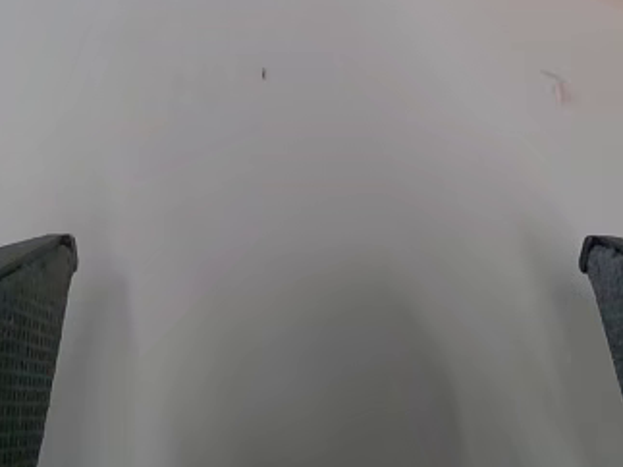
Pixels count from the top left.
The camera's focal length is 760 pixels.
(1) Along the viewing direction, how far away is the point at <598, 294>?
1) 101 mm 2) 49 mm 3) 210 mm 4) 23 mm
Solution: 1
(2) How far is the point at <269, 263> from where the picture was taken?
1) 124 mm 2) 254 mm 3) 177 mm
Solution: 1
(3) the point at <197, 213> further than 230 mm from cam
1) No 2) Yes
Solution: 1
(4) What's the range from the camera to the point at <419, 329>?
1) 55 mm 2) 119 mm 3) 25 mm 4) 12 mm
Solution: 2
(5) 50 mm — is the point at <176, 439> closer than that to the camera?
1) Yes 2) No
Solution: 2
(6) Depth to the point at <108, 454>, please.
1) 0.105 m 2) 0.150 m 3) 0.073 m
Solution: 1
